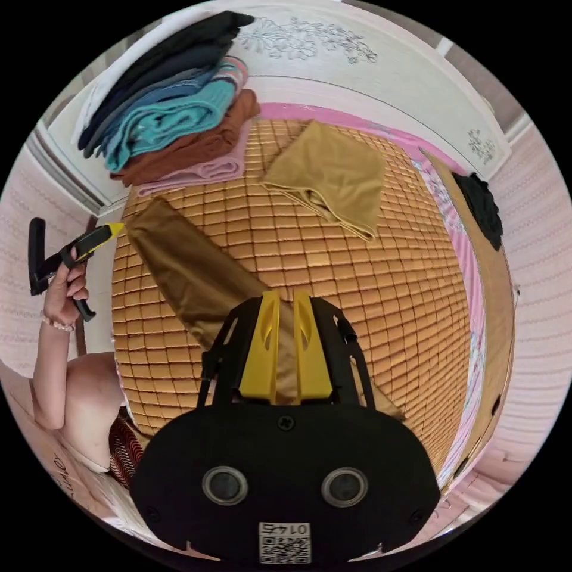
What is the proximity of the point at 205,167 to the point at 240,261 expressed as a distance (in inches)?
8.03

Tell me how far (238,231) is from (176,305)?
0.16 m

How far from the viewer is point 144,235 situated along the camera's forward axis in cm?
23.9

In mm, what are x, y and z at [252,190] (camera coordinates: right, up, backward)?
(-65, 191, -282)

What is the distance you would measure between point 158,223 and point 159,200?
0.202ft

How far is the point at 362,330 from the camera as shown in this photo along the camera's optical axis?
10.41 inches

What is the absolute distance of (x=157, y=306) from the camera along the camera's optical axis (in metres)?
0.23

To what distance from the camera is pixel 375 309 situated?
27.5 cm

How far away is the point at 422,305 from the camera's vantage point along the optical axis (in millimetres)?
297

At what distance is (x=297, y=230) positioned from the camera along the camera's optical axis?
11.06 inches

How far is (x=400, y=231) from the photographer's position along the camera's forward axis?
320mm

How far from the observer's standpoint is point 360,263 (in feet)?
0.94

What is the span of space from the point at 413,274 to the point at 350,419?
1.237 ft

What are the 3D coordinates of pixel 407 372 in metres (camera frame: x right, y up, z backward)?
(0.248, -0.168, -0.267)

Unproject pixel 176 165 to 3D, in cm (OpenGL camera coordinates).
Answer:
(-19.8, 22.3, -20.7)

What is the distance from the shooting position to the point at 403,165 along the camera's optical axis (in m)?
0.39

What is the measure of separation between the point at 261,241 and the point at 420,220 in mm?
437

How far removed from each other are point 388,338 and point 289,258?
232 mm
